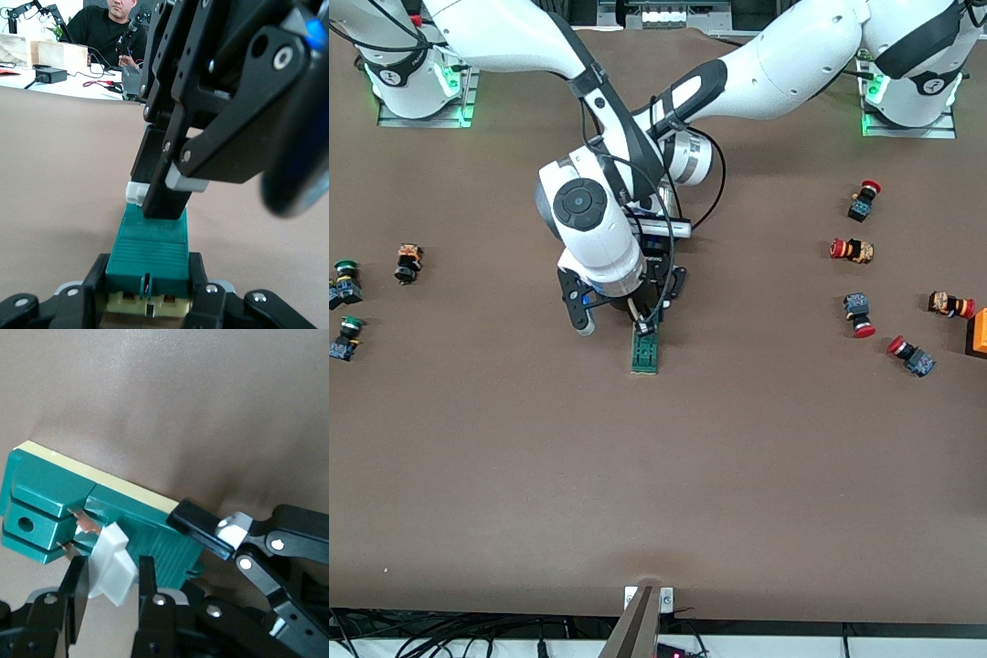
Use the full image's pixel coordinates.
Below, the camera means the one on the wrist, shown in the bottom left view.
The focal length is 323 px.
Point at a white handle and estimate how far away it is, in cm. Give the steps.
Position in the image: (110, 563)
Edge pixels: (112, 602), (114, 521)
Size in pixels = √((114 − 112)² + (602 − 521)²) = 81 px
Actual size ≈ 4.0 cm
Depth = focal length × actual size / size in pixels = 323 × 4.0 / 81 = 16.0 cm
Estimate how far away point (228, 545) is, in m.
0.158
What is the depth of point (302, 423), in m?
0.171
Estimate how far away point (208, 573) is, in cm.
20.5
